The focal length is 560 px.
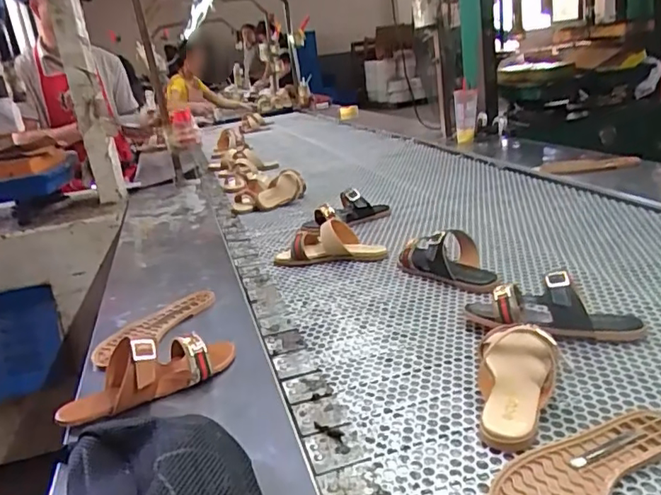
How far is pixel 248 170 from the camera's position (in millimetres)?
2221

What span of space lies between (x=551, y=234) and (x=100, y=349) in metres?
0.86

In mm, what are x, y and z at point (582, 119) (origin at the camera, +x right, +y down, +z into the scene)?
(950, -482, 2127)

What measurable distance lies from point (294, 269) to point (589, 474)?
2.316 feet

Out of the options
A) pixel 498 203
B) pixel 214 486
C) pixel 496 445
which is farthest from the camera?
pixel 498 203

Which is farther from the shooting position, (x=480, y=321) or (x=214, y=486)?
(x=480, y=321)

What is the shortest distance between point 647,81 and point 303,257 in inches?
64.41

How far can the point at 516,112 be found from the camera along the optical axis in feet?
7.23

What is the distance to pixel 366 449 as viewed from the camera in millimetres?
596

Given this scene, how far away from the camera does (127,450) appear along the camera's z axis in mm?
536

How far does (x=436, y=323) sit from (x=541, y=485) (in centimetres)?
34.6

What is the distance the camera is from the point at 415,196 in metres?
1.52

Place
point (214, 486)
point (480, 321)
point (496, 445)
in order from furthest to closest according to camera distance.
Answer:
point (480, 321) > point (496, 445) > point (214, 486)

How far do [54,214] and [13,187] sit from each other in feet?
0.46

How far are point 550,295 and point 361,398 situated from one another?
0.28 metres

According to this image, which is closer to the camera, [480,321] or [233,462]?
[233,462]

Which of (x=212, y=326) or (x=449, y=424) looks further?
(x=212, y=326)

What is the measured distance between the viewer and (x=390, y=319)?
86.5 centimetres

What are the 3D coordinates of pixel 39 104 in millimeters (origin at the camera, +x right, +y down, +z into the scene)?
(-1247, -614, 2411)

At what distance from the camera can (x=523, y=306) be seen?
2.478 ft

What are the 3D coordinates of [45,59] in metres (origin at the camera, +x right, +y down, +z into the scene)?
(-1.253, -0.830, 2.477)

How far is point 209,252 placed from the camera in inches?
48.66

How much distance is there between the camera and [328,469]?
0.57 m
